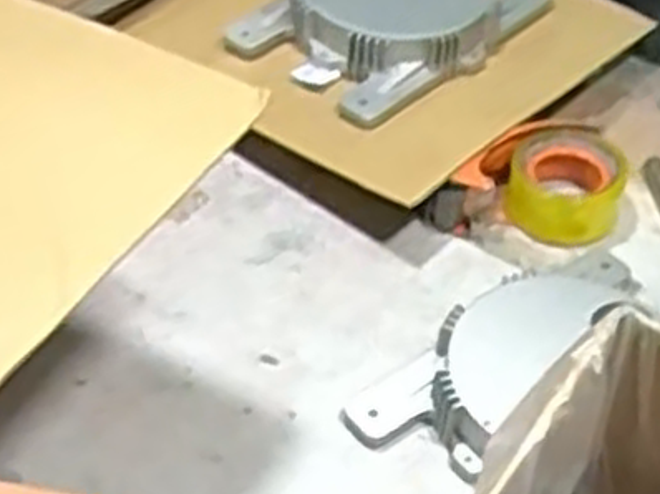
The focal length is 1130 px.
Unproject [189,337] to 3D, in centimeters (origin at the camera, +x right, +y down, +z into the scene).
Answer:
(-10.6, 6.8, 85.6)

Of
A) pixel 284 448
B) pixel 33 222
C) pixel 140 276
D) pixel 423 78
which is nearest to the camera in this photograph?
pixel 33 222

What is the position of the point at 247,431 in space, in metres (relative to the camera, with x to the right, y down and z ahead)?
(-0.059, 0.132, 0.803)

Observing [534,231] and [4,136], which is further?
[534,231]

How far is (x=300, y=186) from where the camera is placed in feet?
3.19

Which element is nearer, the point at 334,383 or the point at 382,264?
the point at 334,383

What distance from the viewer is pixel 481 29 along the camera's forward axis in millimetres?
1013

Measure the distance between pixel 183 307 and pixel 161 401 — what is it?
0.313ft

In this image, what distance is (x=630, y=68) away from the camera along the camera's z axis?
114.1cm

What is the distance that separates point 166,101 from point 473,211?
37.0 cm

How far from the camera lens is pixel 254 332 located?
862 mm

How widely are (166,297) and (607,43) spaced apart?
19.12 inches

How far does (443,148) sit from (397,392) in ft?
0.70

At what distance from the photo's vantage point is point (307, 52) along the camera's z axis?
3.334 feet

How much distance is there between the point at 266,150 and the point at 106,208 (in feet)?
1.24

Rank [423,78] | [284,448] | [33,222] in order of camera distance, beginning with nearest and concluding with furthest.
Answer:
[33,222], [284,448], [423,78]

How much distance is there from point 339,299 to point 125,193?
1.042 ft

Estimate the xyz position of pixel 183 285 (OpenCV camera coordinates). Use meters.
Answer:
(-0.117, 0.031, 0.902)

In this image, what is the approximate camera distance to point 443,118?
3.155ft

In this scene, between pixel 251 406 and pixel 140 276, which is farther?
pixel 140 276

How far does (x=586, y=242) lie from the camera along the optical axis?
951 mm

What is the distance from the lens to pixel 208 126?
64.1 cm

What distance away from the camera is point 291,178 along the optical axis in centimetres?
97.6
